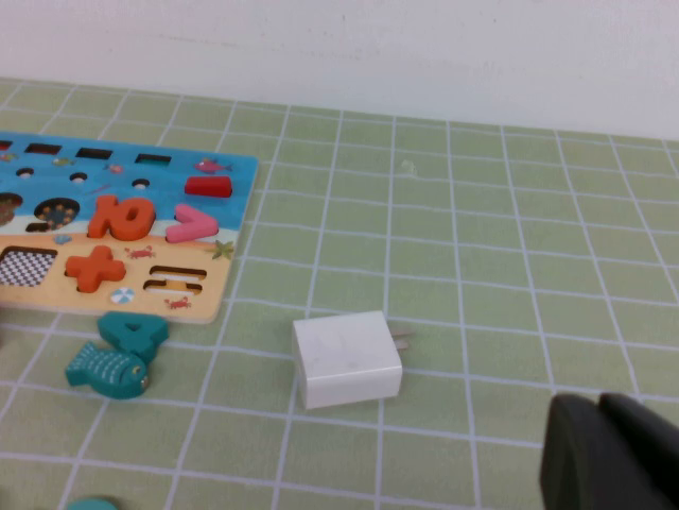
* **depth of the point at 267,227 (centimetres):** 45.7
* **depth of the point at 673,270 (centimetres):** 45.9
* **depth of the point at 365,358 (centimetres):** 33.8
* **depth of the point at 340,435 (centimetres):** 33.8
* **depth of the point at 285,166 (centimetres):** 51.7
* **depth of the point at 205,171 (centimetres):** 49.4
